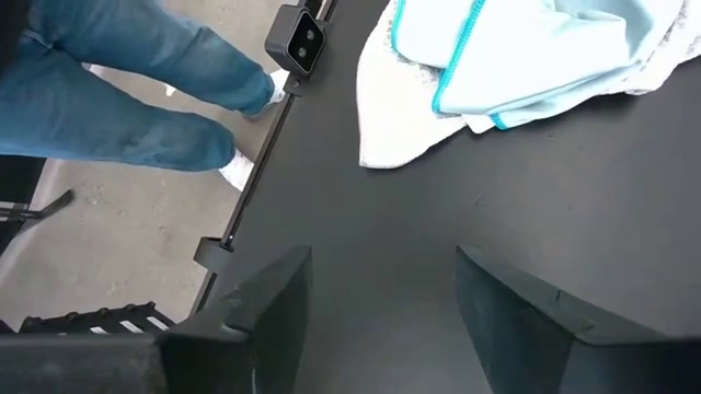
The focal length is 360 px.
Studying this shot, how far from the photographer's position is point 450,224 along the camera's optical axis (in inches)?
11.30

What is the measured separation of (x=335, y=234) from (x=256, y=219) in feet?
0.269

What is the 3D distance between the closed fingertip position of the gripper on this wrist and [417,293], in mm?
191

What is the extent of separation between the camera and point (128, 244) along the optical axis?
1363 mm

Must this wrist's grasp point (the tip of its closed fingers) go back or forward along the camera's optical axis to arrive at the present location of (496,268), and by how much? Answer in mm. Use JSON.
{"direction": "back", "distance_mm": 20}

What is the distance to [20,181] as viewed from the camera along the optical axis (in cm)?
145.2

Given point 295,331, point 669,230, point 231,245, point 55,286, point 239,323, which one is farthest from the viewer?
point 55,286

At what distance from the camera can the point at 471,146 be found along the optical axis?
0.291 metres

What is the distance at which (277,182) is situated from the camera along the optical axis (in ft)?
1.114

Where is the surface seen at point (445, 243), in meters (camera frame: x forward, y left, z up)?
(0.286, -0.075, -0.036)

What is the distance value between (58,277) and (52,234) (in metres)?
0.191

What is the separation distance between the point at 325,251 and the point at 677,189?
26.6 centimetres

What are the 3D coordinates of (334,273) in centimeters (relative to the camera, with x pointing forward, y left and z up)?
(30.9, 1.6, -6.4)

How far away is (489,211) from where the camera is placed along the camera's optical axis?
28.0cm

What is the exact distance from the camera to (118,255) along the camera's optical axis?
1.370m

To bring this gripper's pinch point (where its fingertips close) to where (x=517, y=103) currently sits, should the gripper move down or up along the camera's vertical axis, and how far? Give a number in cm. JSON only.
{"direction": "up", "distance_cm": 8.8}

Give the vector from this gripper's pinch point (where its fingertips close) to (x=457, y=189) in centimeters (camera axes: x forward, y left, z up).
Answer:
(18.0, -7.5, 2.6)

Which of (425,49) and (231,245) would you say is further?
(231,245)

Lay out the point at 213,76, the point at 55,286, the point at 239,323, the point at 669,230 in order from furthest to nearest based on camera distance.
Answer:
the point at 55,286 > the point at 213,76 > the point at 669,230 > the point at 239,323

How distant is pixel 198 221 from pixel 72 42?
0.735m

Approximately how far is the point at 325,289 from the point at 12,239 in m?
1.920

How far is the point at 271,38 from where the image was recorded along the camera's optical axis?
31.1 cm

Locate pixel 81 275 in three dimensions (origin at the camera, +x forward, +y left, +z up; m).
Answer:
(1.408, 1.090, -0.305)

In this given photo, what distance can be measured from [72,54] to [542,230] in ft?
2.803

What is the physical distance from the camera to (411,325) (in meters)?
0.284

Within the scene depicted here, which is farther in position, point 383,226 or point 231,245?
point 231,245

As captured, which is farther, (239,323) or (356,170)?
(356,170)
